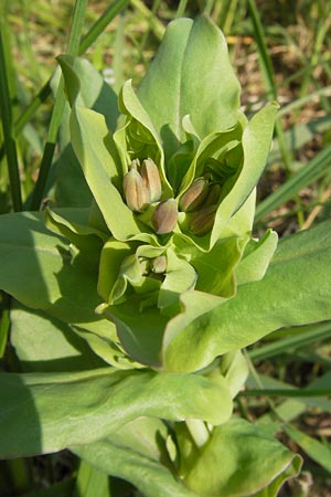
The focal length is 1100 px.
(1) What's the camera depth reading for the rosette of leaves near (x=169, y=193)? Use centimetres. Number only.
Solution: 29.3
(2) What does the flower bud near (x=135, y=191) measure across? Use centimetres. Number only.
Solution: 0.6
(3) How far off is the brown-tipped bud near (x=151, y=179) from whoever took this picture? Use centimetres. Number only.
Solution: 28.5
